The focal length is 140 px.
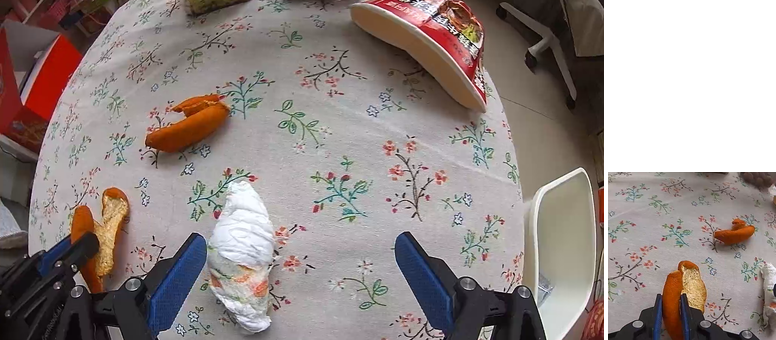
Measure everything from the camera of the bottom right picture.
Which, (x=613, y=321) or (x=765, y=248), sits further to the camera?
(x=765, y=248)

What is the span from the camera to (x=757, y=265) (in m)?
0.185

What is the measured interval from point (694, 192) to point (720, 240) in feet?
0.329

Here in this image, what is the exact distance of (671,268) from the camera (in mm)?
156

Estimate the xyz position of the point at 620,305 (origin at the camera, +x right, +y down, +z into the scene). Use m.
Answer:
(-0.078, 0.054, 0.126)

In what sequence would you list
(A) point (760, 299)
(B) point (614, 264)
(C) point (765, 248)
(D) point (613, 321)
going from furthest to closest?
(C) point (765, 248) > (A) point (760, 299) > (B) point (614, 264) > (D) point (613, 321)

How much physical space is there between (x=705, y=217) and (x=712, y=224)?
1.4 centimetres

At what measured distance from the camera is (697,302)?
12.0 cm

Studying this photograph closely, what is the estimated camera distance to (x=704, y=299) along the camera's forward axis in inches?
4.90

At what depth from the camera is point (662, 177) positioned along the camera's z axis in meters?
0.215

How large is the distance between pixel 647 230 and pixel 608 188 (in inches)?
5.12

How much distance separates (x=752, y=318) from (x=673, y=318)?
115 millimetres

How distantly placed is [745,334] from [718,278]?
100 millimetres

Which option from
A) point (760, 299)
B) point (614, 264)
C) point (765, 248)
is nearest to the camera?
point (614, 264)

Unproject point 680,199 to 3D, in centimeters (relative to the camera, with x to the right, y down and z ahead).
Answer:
(-1.5, -8.9, 20.2)

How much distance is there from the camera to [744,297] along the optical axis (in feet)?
0.531

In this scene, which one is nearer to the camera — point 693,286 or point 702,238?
point 693,286

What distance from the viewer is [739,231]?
0.175m

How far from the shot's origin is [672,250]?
16.5cm

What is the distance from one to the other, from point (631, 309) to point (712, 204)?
0.630ft

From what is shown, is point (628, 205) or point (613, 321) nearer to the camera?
point (613, 321)

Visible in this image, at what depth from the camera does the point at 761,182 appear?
0.857ft

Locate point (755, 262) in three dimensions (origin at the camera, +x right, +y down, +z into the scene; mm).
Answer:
(95, 8, 185)
